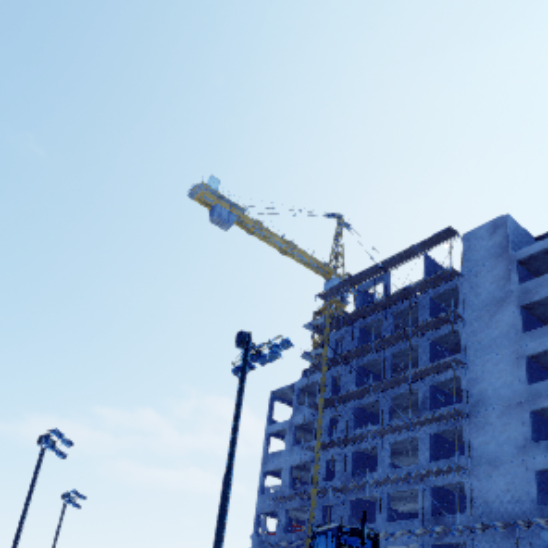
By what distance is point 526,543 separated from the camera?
109 ft

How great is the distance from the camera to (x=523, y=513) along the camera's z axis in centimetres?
3413

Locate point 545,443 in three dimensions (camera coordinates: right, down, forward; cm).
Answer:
(1708, 1074, 3524)

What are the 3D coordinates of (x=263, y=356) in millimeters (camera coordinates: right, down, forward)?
(-348, 3292, 22544)

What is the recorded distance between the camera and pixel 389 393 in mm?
47703

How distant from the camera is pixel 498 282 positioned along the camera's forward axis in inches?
1741

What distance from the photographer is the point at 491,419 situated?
1538 inches

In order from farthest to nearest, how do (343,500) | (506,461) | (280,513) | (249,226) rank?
(249,226) → (280,513) → (343,500) → (506,461)

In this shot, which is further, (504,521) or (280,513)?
(280,513)

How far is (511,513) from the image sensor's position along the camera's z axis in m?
34.7

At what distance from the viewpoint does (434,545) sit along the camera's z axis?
127 feet

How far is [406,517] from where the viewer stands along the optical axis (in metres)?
49.7

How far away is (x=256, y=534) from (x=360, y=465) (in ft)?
42.0

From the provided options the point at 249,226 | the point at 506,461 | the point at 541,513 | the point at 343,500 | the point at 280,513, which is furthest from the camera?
the point at 249,226

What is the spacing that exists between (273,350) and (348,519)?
28.8 metres

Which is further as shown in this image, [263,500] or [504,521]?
[263,500]

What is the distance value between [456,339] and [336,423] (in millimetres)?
14245

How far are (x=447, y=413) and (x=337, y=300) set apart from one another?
39.0m

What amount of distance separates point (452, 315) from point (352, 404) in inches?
492

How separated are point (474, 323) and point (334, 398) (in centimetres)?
1399

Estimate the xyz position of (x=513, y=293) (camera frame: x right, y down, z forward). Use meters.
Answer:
(17.60, 1.65, 42.66)

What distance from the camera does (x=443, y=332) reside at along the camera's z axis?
46233mm
